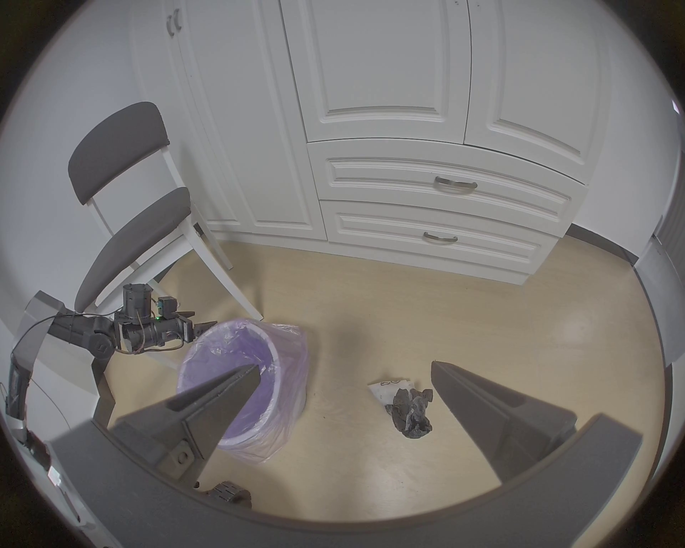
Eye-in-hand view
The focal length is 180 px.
Q1. Checking: how far is point (373, 394) from my camera right now?
A1. About 406 mm

Q2. Find the depth of point (238, 193).
A2. About 659 mm

Q3. Which lies at the greater depth: point (254, 223) or point (347, 180)?
A3. Point (254, 223)

Q4. As seen in the photo, which lies farther from the camera: point (214, 353) or point (467, 208)?
A4. Point (467, 208)

Q5. Give an estimate of the distance between point (347, 180) and point (238, 193).
A5. About 473 mm

Q6. Give me the range from the camera to point (329, 416).
A6. About 399 mm

Q7. How far is point (467, 208) located from point (214, 353)?
A7. About 714 mm

